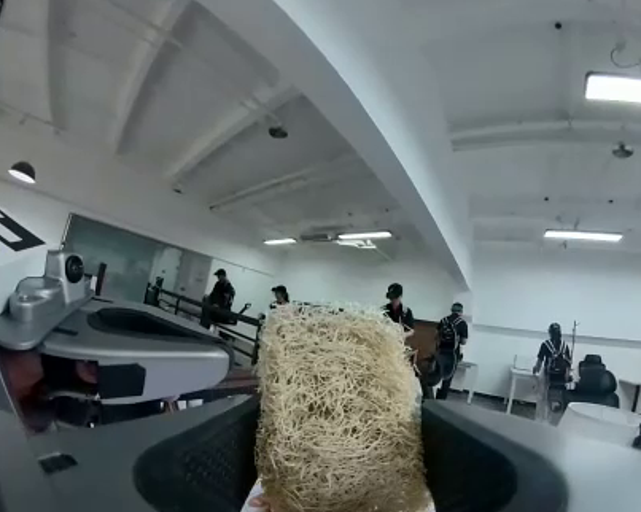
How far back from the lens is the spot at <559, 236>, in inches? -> ~99.2 inches
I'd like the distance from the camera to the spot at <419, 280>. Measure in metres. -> ~4.944 metres
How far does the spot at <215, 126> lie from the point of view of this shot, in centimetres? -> ~350.1 centimetres
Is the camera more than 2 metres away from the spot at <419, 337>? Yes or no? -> yes
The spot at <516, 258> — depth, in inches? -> ~148.6 inches
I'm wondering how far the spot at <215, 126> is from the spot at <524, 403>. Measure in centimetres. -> ~700.1 centimetres
